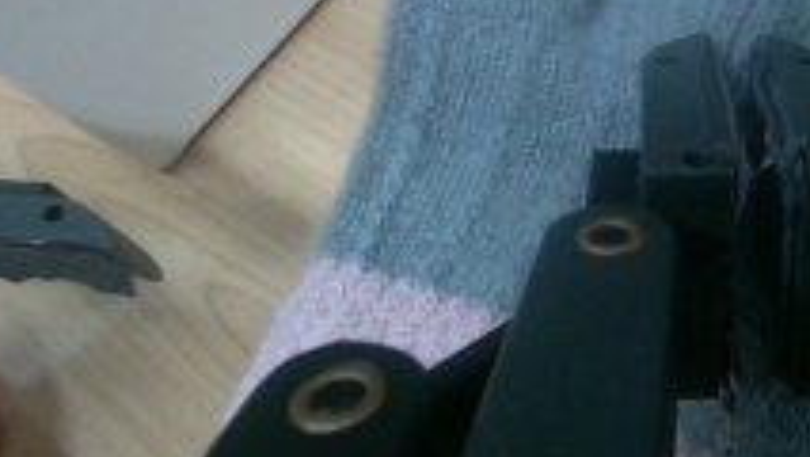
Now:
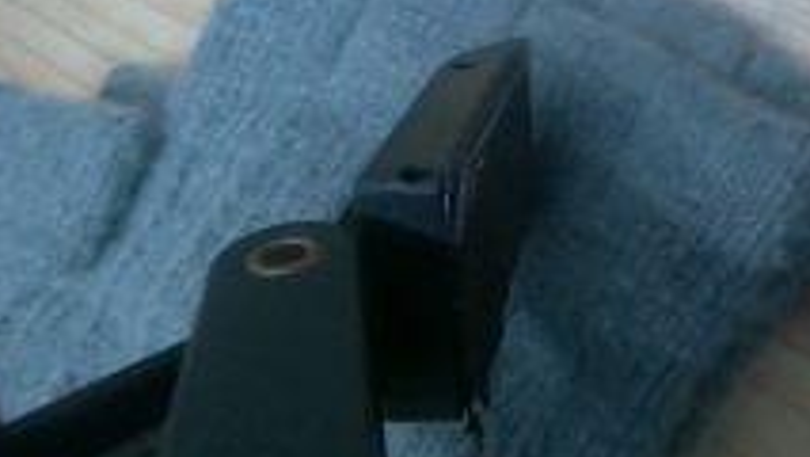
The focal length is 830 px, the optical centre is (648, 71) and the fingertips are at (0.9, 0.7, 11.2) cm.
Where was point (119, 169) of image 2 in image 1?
[600, 122]
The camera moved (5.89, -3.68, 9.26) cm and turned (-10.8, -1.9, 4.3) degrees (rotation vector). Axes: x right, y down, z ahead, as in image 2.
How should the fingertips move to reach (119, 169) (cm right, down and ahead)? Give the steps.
In image 1: (600, 122)
Lens distortion: small
With the camera's turn undone = (600, 122) rotated by (10.8, 1.9, -4.3) degrees = (625, -32)
Shift in x = 625 − 119 = 506 px
Pixels from centre = 625 − 648 = -23 px
Depth = (focal length × move right − pixels from centre × move ahead) / shift = (830 × 5.89 − (-23) × 9.26) / 506 = (4888.7 − (-212.98)) / 506 = 5101.68 / 506 = 10.1 cm
Right of the camera = (x − centre x) × depth / focal length = (119 − 648) × 10.1 / 830 = -6.4 cm
Down from the camera = (y − centre y) × depth / focal length = (169 − 71) × 10.1 / 830 = 1.2 cm
From the fingertips = (right, down, depth) − fingertips = (-6.4, 1.2, 10.1) − (0.9, 0.7, 11.2) = (-7.3, 0.5, -1.1) cm
Would the fingertips close on that exact spot? no
